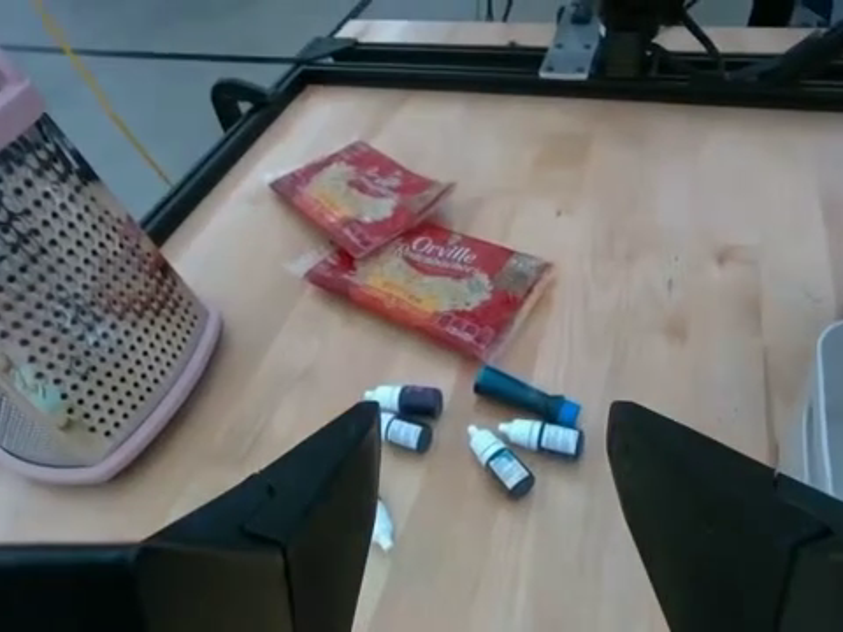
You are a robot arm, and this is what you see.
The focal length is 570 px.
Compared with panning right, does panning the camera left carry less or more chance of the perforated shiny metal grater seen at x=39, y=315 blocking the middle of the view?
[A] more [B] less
[A] more
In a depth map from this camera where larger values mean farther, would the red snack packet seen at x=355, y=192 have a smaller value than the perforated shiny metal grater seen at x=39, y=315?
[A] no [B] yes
[A] no
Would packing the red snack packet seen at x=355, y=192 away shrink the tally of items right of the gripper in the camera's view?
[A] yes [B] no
[B] no
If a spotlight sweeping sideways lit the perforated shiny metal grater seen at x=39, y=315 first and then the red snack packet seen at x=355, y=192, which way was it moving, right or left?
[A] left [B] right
[B] right
